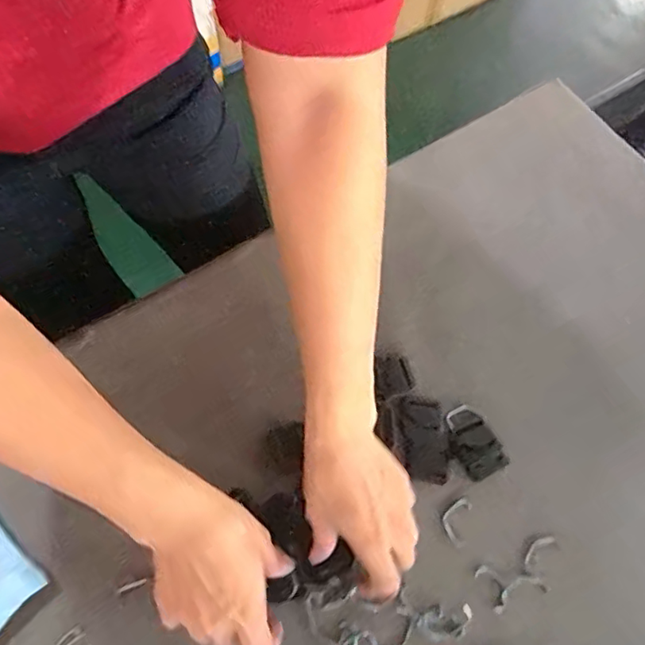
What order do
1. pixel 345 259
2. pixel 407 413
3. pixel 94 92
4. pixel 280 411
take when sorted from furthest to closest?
pixel 280 411, pixel 407 413, pixel 94 92, pixel 345 259

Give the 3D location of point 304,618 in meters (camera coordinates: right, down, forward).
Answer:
(-0.013, 0.216, 0.403)

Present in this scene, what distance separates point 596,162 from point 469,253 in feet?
0.524

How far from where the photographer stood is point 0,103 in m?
0.345

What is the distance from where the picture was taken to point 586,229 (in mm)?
547

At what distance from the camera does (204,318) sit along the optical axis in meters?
0.540

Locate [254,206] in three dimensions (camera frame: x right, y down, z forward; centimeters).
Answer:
(-6.8, -11.6, 55.5)

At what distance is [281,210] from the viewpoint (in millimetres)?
328

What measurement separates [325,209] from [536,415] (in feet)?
1.135

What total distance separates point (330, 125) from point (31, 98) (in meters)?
0.207

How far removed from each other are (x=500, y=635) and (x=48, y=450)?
33.8cm

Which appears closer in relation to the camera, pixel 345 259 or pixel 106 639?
pixel 345 259

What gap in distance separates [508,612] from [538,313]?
27.0 cm

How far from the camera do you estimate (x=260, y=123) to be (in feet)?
1.019

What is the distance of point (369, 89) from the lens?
0.936ft

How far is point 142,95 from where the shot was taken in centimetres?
50.1

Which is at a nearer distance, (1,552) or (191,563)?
(191,563)

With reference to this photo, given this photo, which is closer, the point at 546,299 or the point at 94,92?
the point at 94,92

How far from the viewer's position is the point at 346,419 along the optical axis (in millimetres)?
350

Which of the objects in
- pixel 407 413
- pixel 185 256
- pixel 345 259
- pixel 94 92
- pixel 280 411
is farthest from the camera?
pixel 185 256

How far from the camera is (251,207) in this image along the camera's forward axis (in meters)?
0.556

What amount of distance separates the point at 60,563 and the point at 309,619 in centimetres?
19.1

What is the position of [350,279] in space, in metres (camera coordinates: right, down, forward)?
(0.017, -0.025, 0.324)
